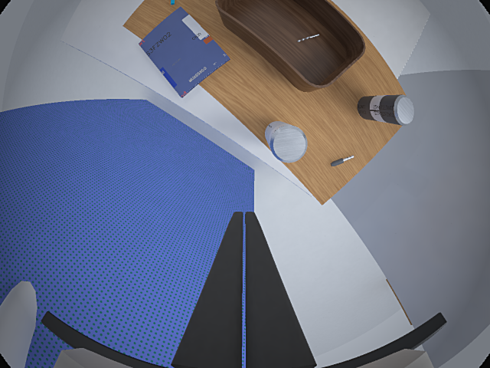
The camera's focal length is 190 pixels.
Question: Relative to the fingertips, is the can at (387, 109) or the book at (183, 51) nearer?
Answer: The can

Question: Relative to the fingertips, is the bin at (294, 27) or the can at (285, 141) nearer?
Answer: The can

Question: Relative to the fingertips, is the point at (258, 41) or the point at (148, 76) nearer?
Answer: The point at (258, 41)

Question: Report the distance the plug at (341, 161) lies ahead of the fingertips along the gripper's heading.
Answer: 26.9 centimeters

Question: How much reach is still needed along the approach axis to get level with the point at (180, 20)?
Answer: 28.6 centimeters

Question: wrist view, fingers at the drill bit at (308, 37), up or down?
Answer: Up

